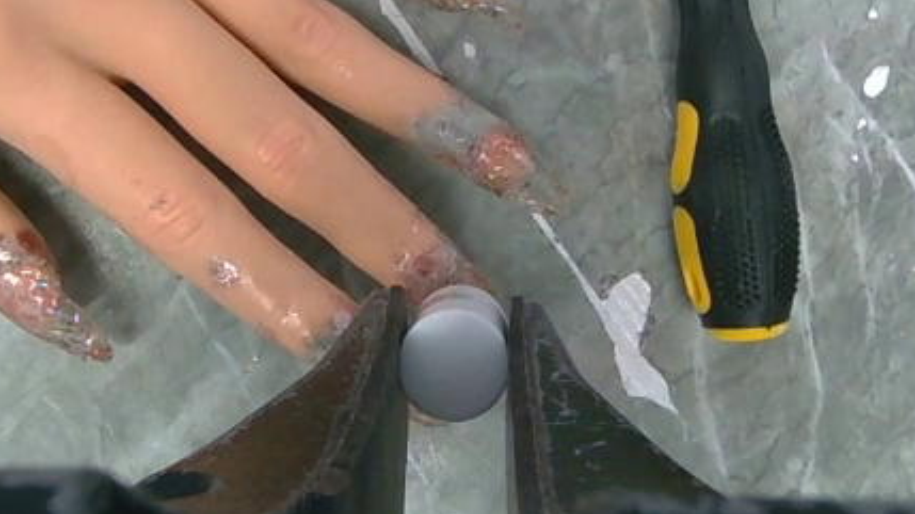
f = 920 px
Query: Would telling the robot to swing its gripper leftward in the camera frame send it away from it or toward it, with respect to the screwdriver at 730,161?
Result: away from it
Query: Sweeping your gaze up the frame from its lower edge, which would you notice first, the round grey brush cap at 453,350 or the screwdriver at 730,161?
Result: the round grey brush cap
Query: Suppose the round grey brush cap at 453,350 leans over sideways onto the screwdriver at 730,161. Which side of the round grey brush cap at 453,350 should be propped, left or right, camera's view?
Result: right
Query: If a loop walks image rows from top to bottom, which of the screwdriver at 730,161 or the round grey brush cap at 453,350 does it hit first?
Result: the screwdriver
